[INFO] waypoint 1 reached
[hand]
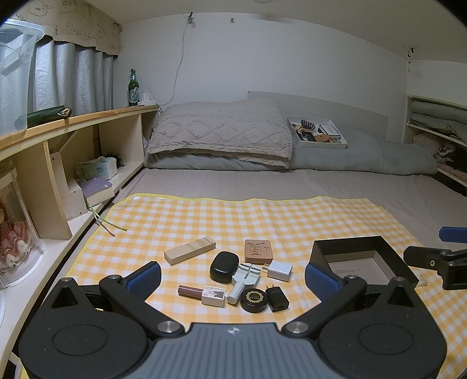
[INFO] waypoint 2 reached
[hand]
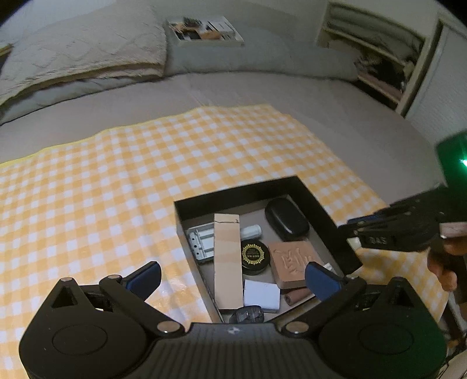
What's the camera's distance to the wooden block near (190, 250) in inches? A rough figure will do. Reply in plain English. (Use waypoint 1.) The depth of the wooden block near (190, 250) is 19 inches.
